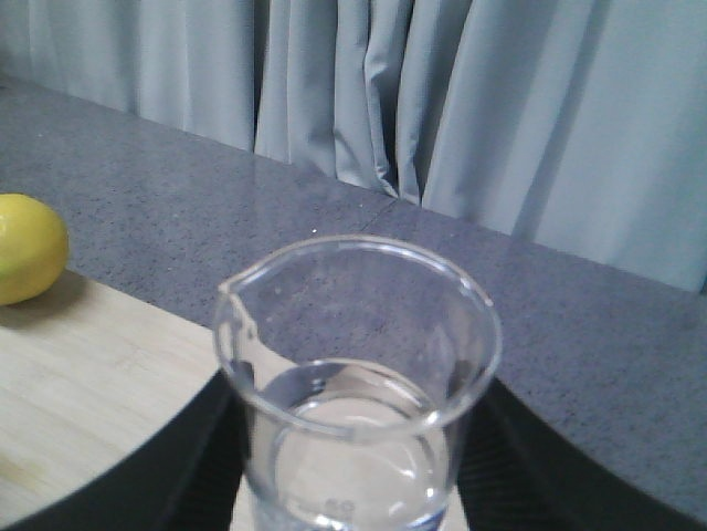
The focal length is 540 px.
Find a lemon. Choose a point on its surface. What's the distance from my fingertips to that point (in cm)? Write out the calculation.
Where the fingertips would meet: pixel (360, 400), depth ≈ 11.7 cm
Lemon: pixel (33, 231), depth ≈ 31.9 cm
Forward = object depth - fingertip depth = 31.9 - 11.7 = 20.2 cm
Right of the fingertips ≈ -19.0 cm
Down from the fingertips ≈ -4.5 cm
Distance = √(forward² + right² + down²) = √(20.2² + (-19.0)² + (-4.5)²) = 28.1 cm
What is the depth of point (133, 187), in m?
0.554
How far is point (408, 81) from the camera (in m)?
0.557
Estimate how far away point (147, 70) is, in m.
0.722
